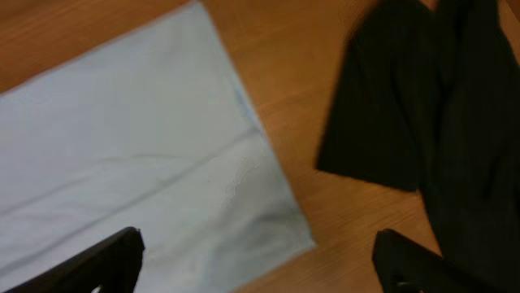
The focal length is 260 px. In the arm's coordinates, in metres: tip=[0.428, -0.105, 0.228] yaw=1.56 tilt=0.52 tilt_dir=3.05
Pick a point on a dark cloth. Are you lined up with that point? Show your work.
Dark cloth: at (423, 133)
Going straight down, the gripper lands at: (249, 190)
Gap right in the image ≈ 0.223 m
Gap up in the image ≈ 0.073 m
Image right, in the arm's axes = (cos(yaw), sin(yaw)) = (cos(1.56), sin(1.56)) = (0.011, 1.000)
Image up, in the arm's axes = (-sin(yaw), cos(yaw)) = (-1.000, 0.011)
Move = gap right * image right + gap up * image up = 0.223 * (0.011, 1.000) + 0.073 * (-1.000, 0.011) = (-0.071, 0.224) m
Goal = tip + move = (0.428, -0.105) + (-0.071, 0.224) = (0.357, 0.119) m
Distance to move = sqrt((-0.071)^2 + 0.224^2) = 0.235 m
Lined up (within 0.02 m)? 0.235 >= 0.02, so no
